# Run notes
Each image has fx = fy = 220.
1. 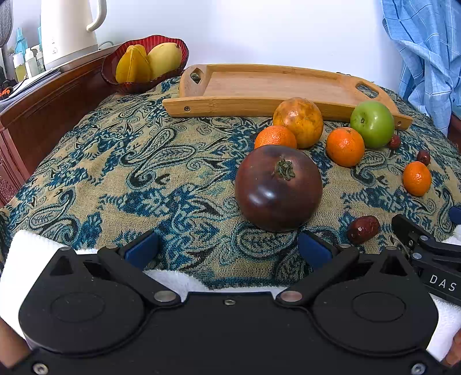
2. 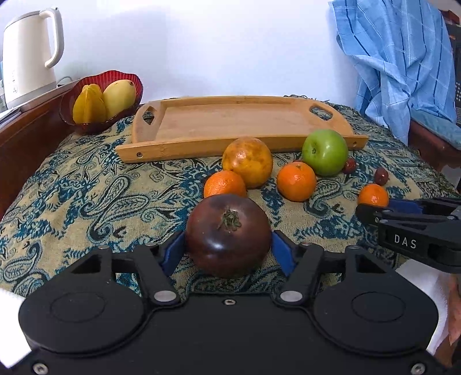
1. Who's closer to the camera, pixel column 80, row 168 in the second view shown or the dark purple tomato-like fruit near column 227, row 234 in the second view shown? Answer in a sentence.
It looks like the dark purple tomato-like fruit near column 227, row 234 in the second view shown is nearer.
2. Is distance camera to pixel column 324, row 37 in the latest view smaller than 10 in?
No.
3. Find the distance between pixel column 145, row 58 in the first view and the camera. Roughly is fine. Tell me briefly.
Depth: 14 in.
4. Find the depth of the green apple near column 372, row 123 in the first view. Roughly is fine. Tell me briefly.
8 in, roughly.
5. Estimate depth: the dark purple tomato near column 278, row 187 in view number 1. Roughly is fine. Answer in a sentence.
It's 5 in away.
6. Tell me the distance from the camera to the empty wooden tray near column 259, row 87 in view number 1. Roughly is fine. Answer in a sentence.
It's 14 in away.
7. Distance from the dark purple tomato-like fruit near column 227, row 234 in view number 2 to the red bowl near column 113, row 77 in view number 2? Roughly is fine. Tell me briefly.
approx 22 in
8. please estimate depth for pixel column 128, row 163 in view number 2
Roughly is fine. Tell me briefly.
Approximately 10 in.
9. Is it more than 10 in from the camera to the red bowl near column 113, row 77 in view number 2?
Yes.
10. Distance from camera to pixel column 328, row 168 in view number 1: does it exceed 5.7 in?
Yes.
